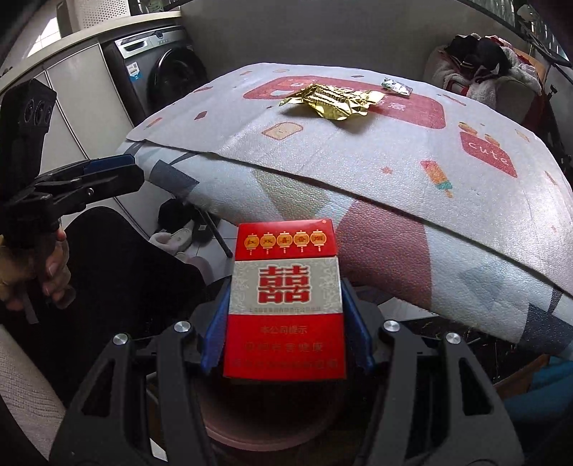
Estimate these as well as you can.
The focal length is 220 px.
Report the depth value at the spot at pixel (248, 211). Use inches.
About 7.4 in
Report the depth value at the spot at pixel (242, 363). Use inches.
About 3.3 in
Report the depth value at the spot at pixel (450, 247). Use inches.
About 5.1 in
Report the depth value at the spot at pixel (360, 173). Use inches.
About 7.3 in
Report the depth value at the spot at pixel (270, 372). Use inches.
About 3.2 in
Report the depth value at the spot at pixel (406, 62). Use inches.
About 33.2 in
